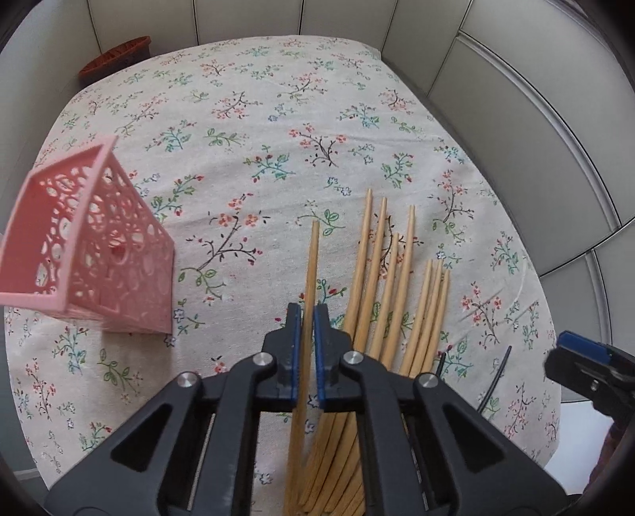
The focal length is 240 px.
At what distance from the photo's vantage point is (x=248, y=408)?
0.06 m

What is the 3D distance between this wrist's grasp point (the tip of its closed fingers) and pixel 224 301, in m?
0.05

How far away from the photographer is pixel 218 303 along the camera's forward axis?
0.15m

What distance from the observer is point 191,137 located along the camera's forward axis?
199 mm

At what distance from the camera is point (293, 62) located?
27.2 cm

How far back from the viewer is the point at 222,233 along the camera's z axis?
0.17m

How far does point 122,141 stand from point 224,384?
268 mm

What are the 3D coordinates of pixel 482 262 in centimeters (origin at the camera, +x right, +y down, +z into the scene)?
(15.6, 1.1, 17.6)

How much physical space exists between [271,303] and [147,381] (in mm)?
103

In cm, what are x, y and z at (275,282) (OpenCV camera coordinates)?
(-2.0, 2.1, 15.6)

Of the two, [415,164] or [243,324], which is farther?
[415,164]

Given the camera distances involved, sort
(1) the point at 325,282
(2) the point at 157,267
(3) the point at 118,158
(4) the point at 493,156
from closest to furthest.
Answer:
(2) the point at 157,267, (1) the point at 325,282, (3) the point at 118,158, (4) the point at 493,156

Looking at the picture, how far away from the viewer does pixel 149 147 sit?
0.623 ft

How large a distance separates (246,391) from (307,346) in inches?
2.43

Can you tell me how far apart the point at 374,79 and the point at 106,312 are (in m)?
0.38

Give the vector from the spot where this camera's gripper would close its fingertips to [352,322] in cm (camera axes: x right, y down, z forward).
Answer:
(2.9, 0.9, 1.4)

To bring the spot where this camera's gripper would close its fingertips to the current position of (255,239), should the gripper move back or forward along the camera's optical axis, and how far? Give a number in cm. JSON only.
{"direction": "forward", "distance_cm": 3.7}

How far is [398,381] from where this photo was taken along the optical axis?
70mm

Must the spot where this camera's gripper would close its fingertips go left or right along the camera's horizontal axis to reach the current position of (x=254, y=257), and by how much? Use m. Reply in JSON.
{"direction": "left", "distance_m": 0.035}

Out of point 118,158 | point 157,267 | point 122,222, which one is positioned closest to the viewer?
point 122,222

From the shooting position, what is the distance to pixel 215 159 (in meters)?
0.19

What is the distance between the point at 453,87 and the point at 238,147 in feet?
2.63

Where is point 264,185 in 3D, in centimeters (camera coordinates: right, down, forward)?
(-3.3, -5.0, 18.5)

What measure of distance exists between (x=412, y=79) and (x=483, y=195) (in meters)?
0.85

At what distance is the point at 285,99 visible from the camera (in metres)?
0.23

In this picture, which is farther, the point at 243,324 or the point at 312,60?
the point at 312,60

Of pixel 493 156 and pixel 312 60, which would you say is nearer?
pixel 312 60
